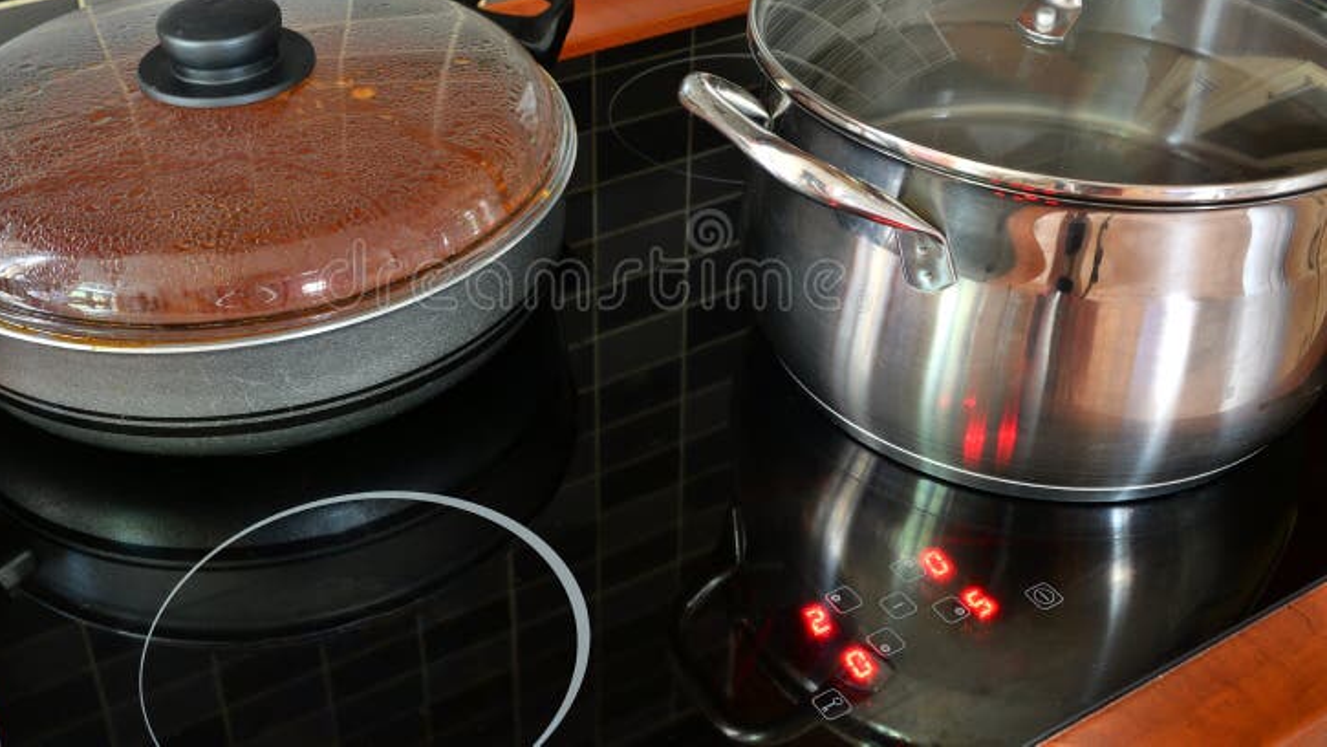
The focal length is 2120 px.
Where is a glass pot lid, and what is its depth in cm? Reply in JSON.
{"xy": [229, 163], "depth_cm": 80.1}
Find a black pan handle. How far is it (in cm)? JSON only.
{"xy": [522, 26], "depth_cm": 95.8}
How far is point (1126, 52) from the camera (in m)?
0.846
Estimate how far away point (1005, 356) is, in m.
0.771
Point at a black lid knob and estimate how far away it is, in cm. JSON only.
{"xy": [224, 52], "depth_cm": 82.0}
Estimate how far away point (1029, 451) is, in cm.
79.8
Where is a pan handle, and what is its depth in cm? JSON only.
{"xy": [817, 178], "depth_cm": 74.4}
